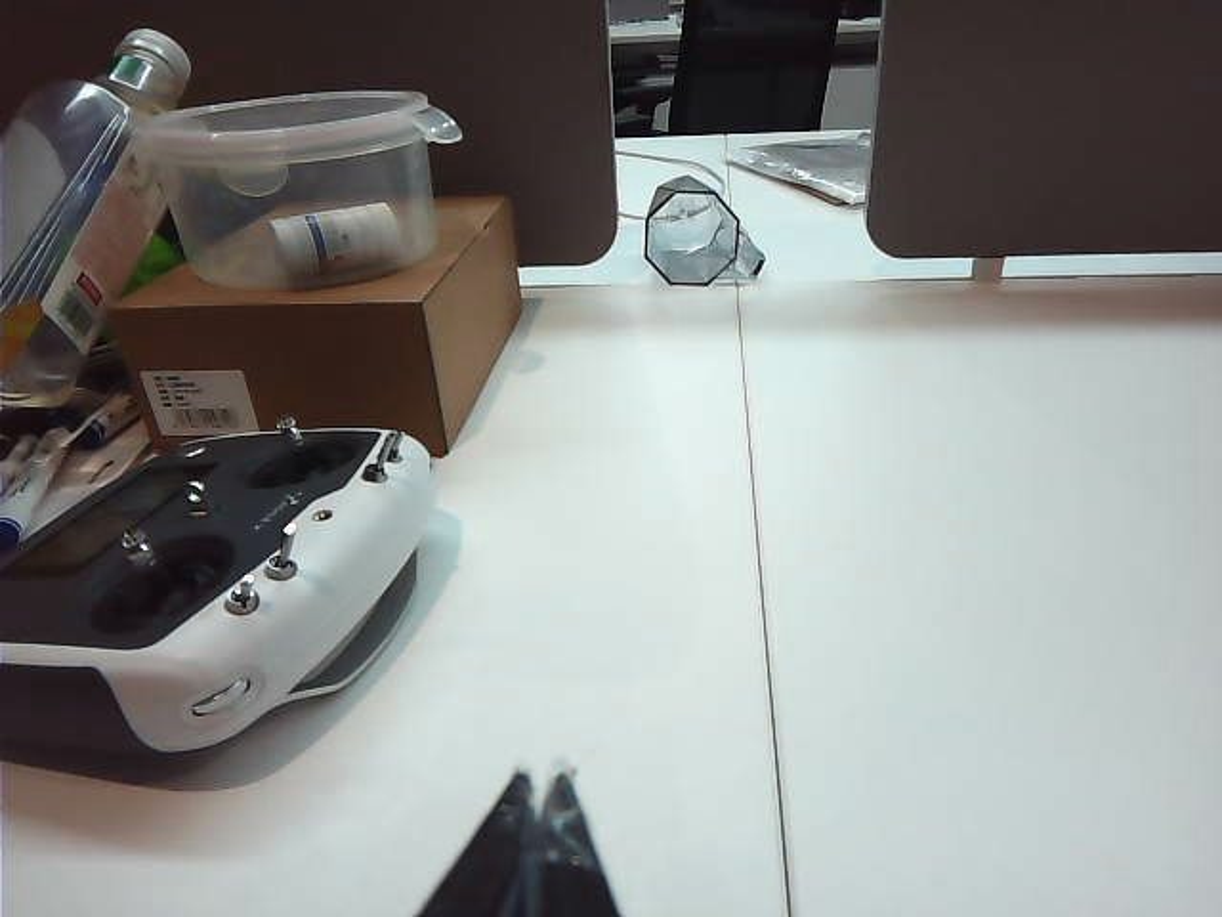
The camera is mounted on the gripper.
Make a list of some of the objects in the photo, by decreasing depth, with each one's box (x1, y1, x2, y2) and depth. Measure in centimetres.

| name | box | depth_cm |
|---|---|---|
| black office chair | [668, 0, 840, 134] | 239.6 |
| clear plastic bag | [727, 132, 871, 206] | 101.5 |
| marker pen | [74, 394, 139, 451] | 54.0 |
| clear glass bottle | [0, 29, 191, 407] | 47.2 |
| brown cardboard box | [111, 197, 521, 455] | 46.9 |
| clear plastic container | [141, 92, 462, 288] | 46.5 |
| marker pen | [0, 428, 71, 550] | 44.1 |
| white remote controller | [0, 418, 433, 753] | 30.7 |

